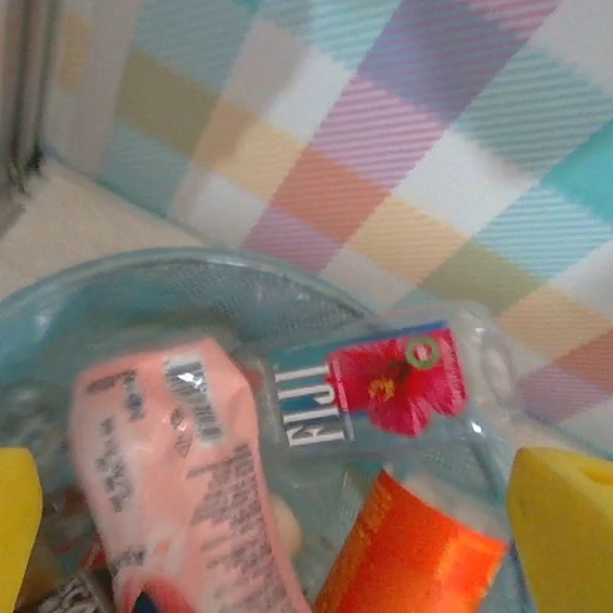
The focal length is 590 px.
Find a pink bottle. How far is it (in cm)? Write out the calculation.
Position in the image: (174, 480)
Opposite edges: (92, 515), (263, 471)
Span in pixels = sqrt((263 - 92)^2 + (515 - 471)^2) = 177 px
Physical span: about 6.4 cm
Depth = focal length * physical span / span in pixels = 590 * 6.4 / 177 = 21.3 cm
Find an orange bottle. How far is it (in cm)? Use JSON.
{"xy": [419, 561], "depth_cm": 22.3}
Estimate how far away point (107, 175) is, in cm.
62.6
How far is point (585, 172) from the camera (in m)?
0.46
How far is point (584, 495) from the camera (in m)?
0.07
